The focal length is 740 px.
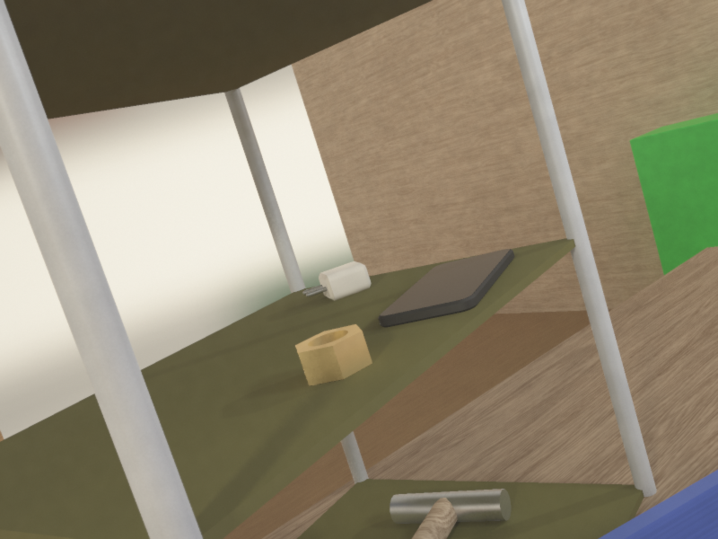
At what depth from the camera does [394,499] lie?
698mm

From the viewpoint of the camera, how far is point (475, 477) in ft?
2.50

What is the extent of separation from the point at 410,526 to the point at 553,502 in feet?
0.44

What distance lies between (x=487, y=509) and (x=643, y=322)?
1.757ft

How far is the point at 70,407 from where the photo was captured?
0.57 meters

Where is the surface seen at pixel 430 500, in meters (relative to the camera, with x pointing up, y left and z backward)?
(-0.212, -0.065, -0.677)

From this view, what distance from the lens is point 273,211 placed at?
2.551 ft

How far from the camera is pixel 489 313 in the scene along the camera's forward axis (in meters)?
0.47

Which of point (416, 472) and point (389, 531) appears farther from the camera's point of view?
point (416, 472)

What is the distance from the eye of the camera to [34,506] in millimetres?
365

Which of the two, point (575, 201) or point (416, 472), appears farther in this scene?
point (416, 472)

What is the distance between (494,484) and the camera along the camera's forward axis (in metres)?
0.72

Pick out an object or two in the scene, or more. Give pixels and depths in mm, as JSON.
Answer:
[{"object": "phone", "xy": [448, 288], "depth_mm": 521}, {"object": "hammer", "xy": [449, 509], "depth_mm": 657}, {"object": "nut", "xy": [334, 355], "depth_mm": 410}, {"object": "charger", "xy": [341, 281], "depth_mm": 656}]

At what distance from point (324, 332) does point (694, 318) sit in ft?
2.46

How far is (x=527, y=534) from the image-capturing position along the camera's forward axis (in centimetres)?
62.0

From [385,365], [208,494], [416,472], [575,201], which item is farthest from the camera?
[416,472]

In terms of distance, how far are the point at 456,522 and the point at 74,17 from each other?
0.53 meters

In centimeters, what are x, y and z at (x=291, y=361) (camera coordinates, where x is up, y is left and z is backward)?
(-6.1, 4.5, -49.1)
